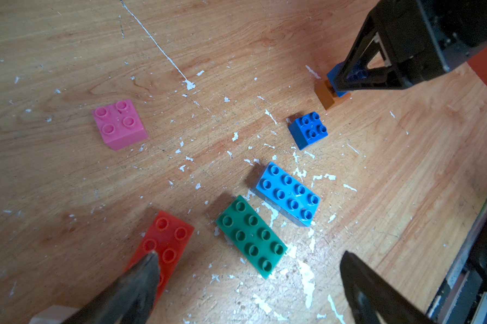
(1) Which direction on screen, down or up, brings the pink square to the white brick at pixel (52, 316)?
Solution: down
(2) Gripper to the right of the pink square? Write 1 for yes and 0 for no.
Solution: 1
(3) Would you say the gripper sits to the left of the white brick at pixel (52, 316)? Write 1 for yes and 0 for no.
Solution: 0
